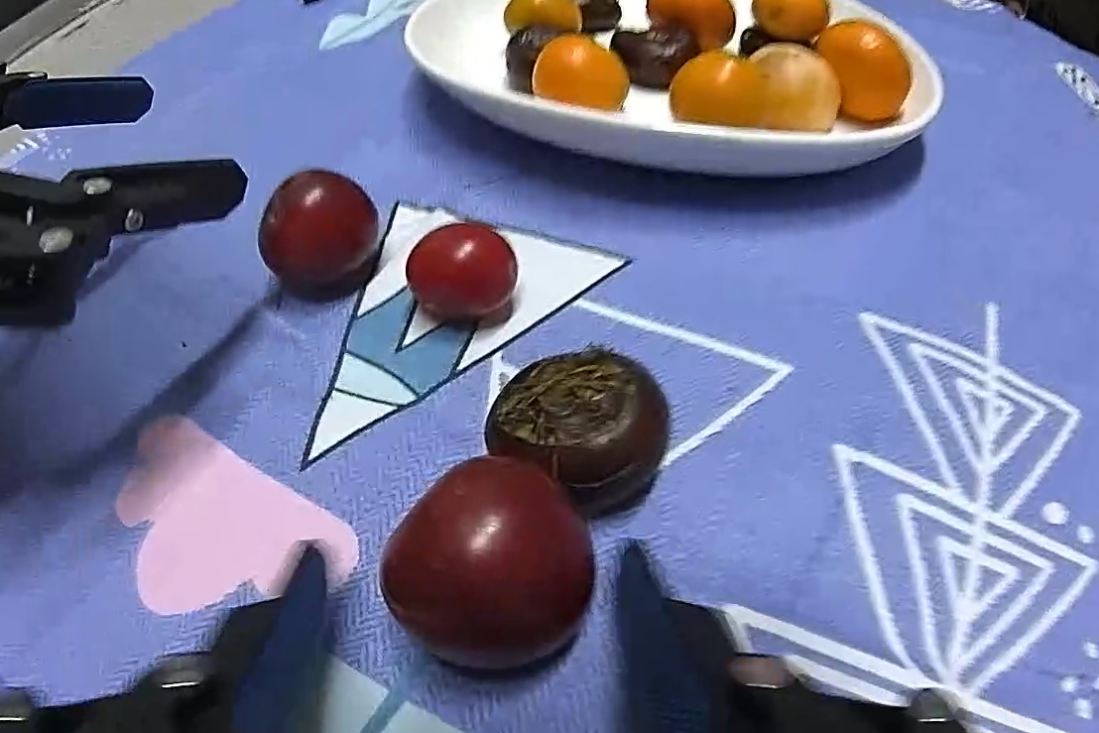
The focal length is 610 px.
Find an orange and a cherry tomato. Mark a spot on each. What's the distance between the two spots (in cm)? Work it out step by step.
Orange: pixel (870, 64), depth ≈ 18.1 cm
Cherry tomato: pixel (462, 270), depth ≈ 16.3 cm
Difference in the image plane ≈ 19.1 cm
Depth difference = 18.1 - 16.3 = 1.8 cm
Distance = √(difference in the image plane² + depth difference²) = √(19.1² + 1.8²) = 19.2 cm
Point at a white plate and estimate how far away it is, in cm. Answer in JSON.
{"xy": [457, 33], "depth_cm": 27.4}
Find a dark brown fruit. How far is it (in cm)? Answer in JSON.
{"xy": [656, 51], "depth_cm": 22.5}
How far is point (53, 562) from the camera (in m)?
0.146
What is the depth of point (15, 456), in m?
0.174
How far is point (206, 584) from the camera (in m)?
0.138
